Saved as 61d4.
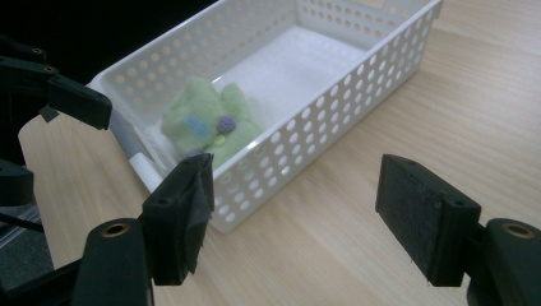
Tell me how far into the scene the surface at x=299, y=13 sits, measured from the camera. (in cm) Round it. 38 centimetres
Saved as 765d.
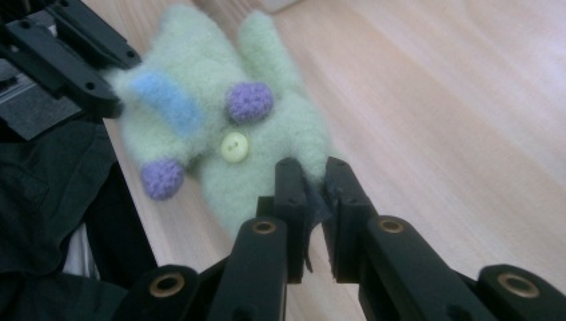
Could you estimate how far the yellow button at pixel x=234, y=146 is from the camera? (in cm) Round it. 9 centimetres
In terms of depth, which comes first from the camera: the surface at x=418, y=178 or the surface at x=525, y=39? The surface at x=418, y=178
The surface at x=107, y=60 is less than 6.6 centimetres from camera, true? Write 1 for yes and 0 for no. 0
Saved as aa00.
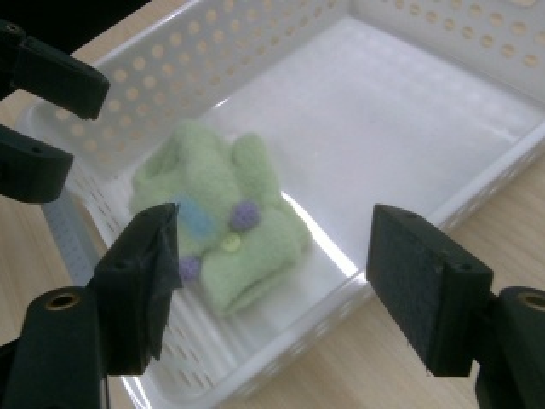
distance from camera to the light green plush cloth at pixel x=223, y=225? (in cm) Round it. 19 centimetres
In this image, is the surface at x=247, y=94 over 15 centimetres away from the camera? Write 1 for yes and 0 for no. 1
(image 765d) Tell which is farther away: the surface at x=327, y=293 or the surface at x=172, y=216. The surface at x=172, y=216
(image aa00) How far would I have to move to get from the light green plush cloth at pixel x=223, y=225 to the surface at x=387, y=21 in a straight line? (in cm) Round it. 22 centimetres
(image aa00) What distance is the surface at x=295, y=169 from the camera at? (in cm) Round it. 26 centimetres
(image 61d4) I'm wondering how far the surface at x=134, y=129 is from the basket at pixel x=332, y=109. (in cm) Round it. 18 centimetres
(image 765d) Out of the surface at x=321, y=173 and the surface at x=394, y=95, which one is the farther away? The surface at x=394, y=95
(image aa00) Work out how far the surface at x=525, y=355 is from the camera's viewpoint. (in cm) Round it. 6 centimetres
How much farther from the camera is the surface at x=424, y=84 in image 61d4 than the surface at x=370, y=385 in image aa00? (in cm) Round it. 9 centimetres
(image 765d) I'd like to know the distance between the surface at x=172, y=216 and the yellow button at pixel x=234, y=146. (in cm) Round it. 9 centimetres
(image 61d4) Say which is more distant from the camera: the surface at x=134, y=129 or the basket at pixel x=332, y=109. The surface at x=134, y=129
